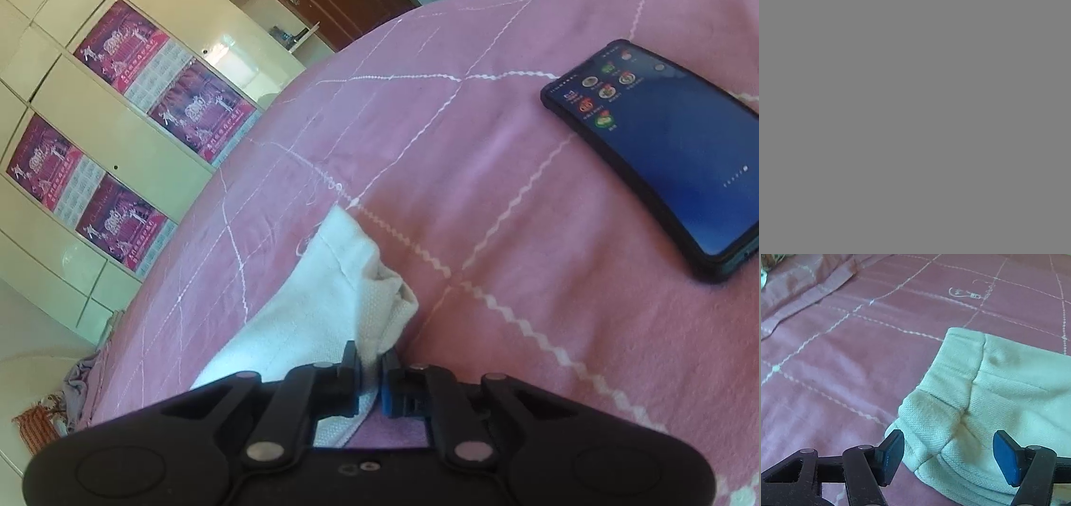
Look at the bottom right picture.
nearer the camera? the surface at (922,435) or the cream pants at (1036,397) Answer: the surface at (922,435)
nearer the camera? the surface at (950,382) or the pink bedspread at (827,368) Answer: the surface at (950,382)
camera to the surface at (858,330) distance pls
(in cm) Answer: roughly 33 centimeters
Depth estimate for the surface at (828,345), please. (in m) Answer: roughly 0.29 meters
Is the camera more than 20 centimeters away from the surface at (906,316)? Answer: yes
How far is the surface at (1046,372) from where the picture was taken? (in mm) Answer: roughly 261 millimeters
